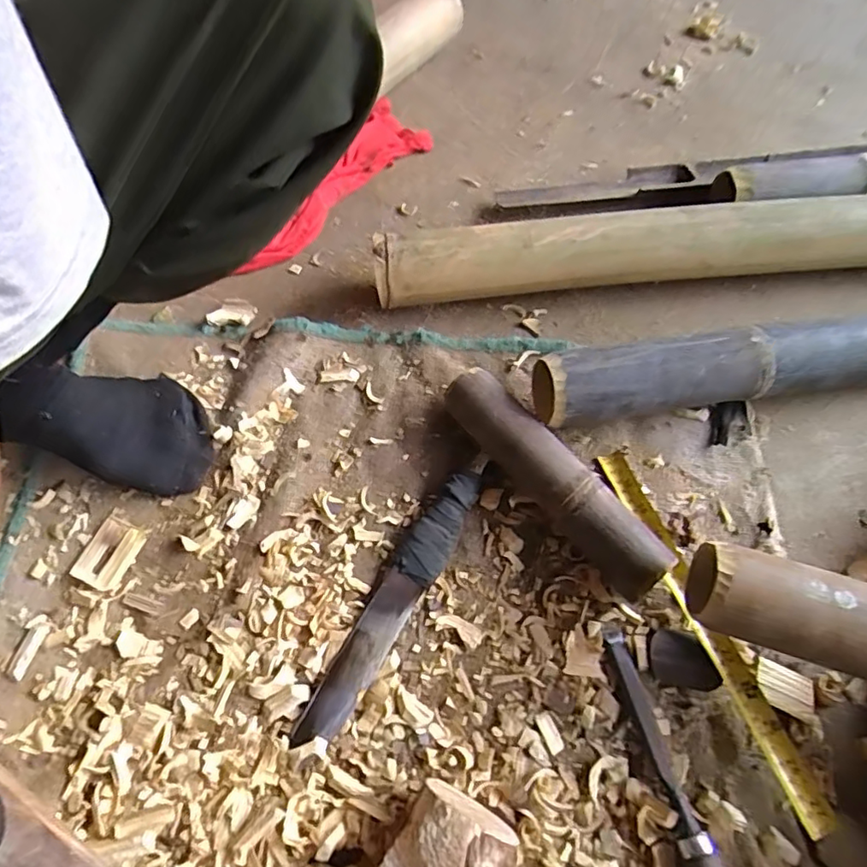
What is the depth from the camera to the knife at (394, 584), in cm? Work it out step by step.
Edges: (481, 454), (309, 741)
True size across the line of sight ~ 26.9 cm
Size in the image = sqrt((481 - 309)**2 + (741 - 454)**2) = 335 px
Focal length ~ 570 px
Distance = focal length * true size / size in the image = 570 * 26.9 / 335 = 45.8 cm
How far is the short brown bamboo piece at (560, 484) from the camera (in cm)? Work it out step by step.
Edges: (455, 378), (655, 583)
True size across the line of sight ~ 24.3 cm
Size in the image = sqrt((655 - 455)**2 + (583 - 378)**2) = 286 px
Distance = focal length * true size / size in the image = 570 * 24.3 / 286 = 48.4 cm
